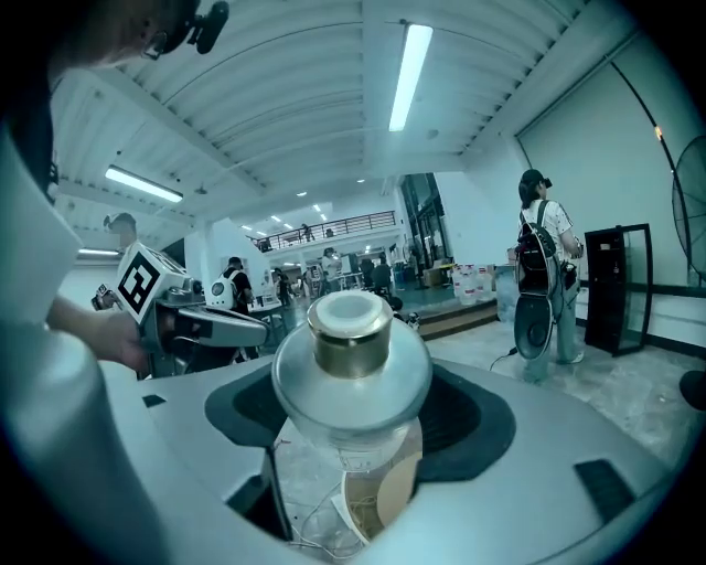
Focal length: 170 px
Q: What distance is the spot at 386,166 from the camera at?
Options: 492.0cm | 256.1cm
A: 256.1cm
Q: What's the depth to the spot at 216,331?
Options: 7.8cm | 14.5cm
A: 14.5cm
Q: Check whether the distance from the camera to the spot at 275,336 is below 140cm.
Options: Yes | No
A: No
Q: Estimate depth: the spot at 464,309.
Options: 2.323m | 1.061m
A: 2.323m
